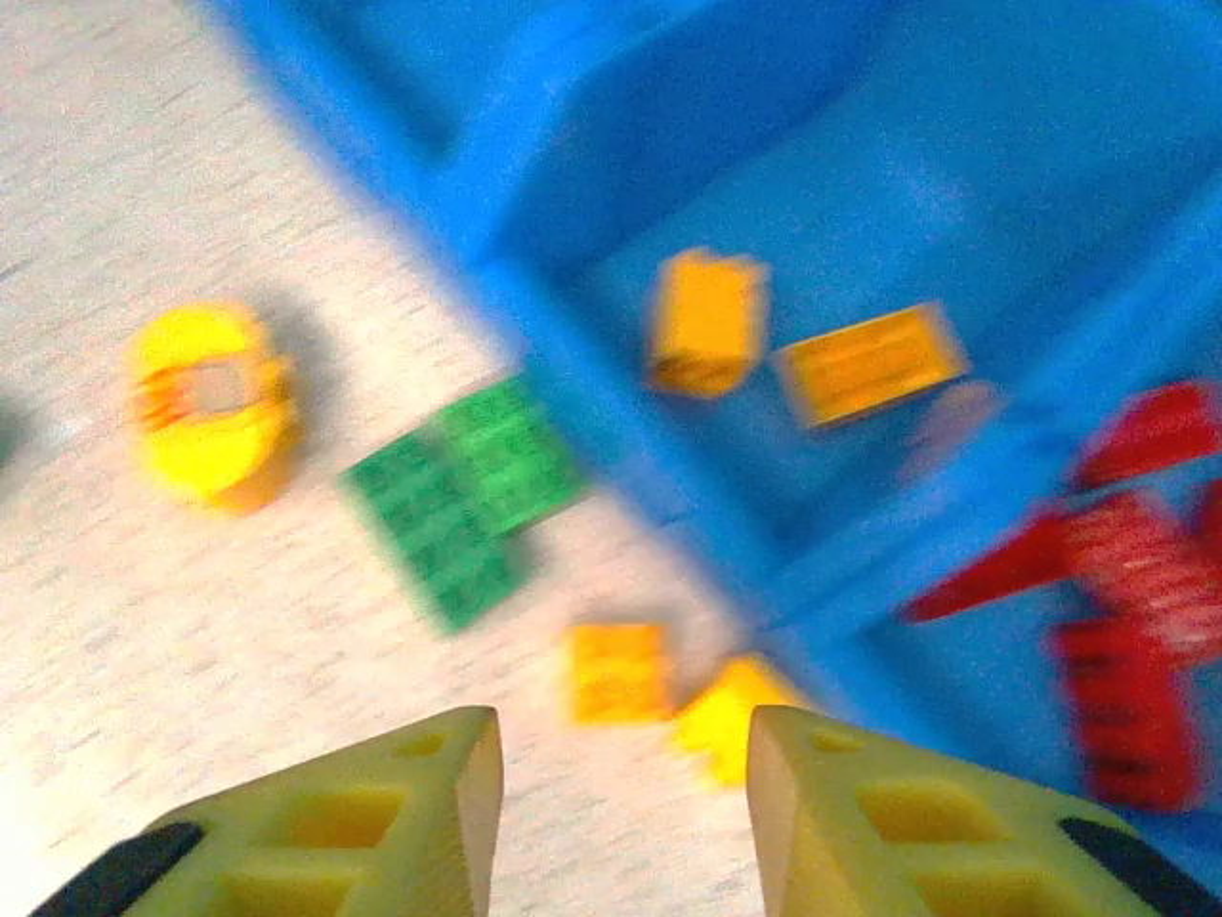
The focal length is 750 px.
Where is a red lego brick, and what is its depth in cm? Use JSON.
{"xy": [1138, 740], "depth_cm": 24.5}
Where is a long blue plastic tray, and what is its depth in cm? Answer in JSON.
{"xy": [1007, 161], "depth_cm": 31.6}
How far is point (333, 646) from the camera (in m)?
0.245
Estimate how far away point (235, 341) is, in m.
0.236
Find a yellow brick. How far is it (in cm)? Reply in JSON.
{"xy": [711, 297], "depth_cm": 26.3}
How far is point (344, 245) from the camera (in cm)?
28.6
